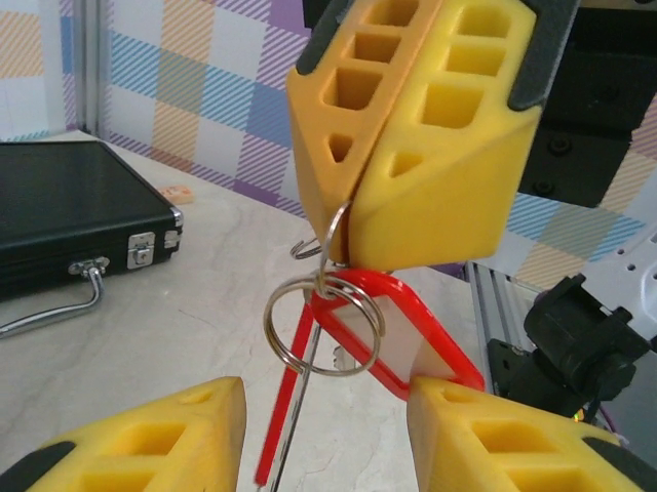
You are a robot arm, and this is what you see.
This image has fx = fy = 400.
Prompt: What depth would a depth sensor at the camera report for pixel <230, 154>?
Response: 73.0 cm

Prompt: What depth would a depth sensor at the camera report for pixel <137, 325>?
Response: 37.3 cm

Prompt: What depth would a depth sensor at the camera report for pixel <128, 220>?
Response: 39.7 cm

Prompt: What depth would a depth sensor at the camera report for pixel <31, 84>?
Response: 62.4 cm

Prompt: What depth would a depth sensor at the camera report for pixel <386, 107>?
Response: 7.4 cm

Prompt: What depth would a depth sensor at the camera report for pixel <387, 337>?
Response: 8.2 cm

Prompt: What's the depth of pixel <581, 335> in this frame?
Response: 34.1 cm

